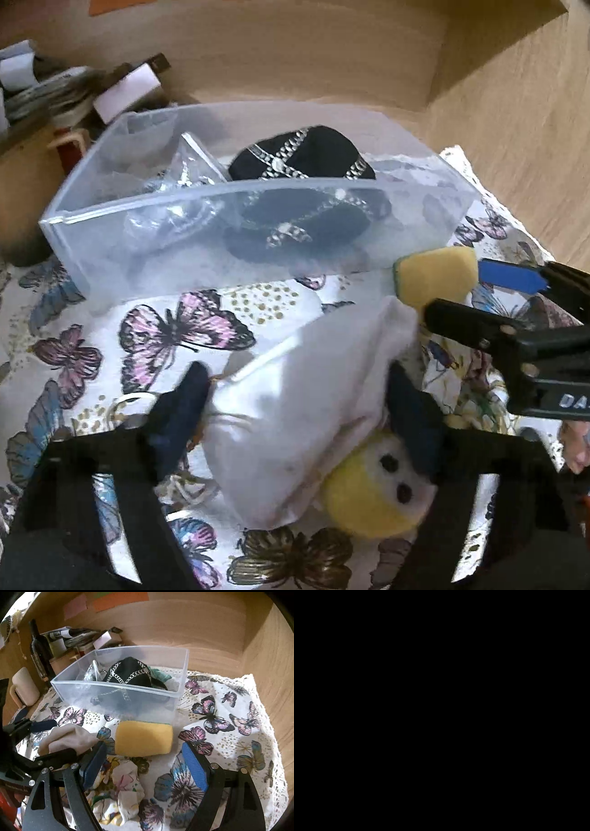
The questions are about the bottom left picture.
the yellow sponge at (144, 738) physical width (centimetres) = 3.8
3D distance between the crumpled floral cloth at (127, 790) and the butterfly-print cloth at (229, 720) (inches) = 7.1
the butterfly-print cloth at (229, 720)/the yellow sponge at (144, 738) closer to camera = yellow sponge
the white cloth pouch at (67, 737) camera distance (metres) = 0.110
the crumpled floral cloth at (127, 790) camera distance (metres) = 0.093
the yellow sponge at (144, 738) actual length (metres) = 0.062
